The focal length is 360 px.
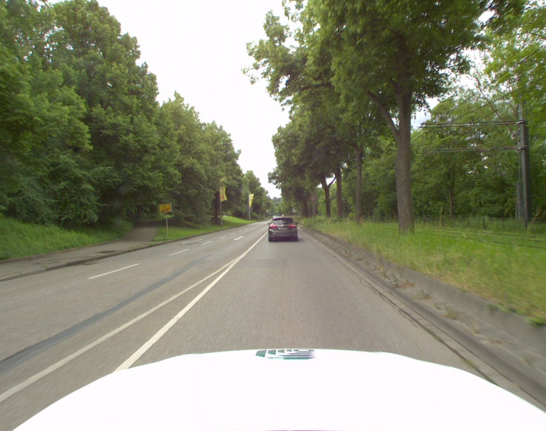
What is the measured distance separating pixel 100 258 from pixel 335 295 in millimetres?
12794

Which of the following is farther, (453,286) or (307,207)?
(307,207)

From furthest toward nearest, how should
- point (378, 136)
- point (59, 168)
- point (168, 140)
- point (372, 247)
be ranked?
point (168, 140) > point (59, 168) > point (378, 136) > point (372, 247)

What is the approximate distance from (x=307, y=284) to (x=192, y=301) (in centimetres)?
263

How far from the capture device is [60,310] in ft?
20.1

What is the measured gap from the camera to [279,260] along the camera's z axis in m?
12.4

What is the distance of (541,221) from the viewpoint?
2609cm

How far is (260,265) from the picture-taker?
437 inches

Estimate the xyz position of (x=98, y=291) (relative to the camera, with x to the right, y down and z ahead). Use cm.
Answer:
(-368, 160, 770)

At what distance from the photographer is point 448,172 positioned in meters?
36.3

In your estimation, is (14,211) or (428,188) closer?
(14,211)

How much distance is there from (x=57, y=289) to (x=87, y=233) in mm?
19652

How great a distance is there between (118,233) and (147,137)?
897cm

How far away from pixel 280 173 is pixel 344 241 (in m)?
25.4

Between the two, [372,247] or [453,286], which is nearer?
[453,286]

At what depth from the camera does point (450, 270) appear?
6386 millimetres

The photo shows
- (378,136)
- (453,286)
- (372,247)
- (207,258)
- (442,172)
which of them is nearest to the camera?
(453,286)

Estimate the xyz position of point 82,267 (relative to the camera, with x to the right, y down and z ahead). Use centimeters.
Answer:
(-667, 181, 1279)

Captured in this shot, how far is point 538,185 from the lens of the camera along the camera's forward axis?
83.2 ft

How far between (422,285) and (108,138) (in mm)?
25854

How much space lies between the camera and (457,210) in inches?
1435

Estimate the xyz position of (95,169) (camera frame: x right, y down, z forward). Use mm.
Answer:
(-11642, -2990, 23851)

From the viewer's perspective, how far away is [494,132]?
32.2 meters
